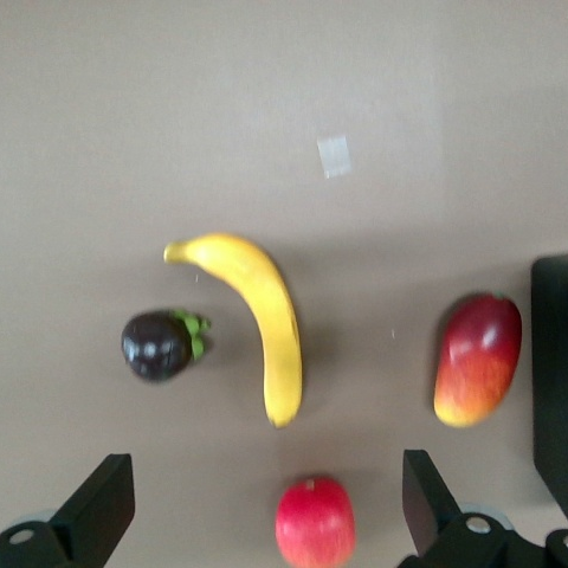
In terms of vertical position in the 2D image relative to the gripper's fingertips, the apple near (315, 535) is further down.
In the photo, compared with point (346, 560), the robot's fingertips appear higher.
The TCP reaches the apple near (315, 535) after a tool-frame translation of 2.4 cm right, 17.4 cm down and 22.1 cm forward.
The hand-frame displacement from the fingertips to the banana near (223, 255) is 5.3 cm left, 7.1 cm up and 22.0 cm forward.
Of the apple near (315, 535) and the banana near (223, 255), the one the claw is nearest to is the banana.
